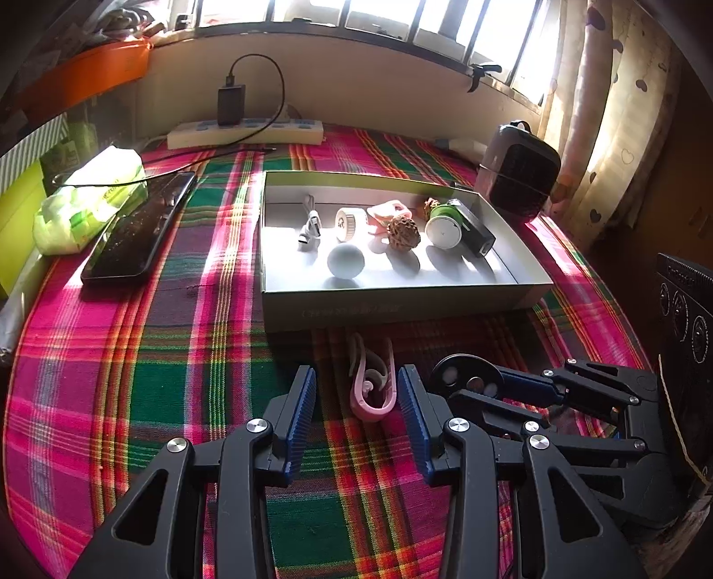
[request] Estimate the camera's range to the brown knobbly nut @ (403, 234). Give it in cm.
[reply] 21.4 cm
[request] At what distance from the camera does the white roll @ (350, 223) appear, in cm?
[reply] 20.4 cm
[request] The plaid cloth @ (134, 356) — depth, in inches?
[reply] 4.9 in
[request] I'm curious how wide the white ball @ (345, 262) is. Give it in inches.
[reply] 1.0 in
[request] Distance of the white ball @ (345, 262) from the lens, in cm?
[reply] 18.4 cm
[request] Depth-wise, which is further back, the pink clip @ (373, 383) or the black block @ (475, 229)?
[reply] the black block
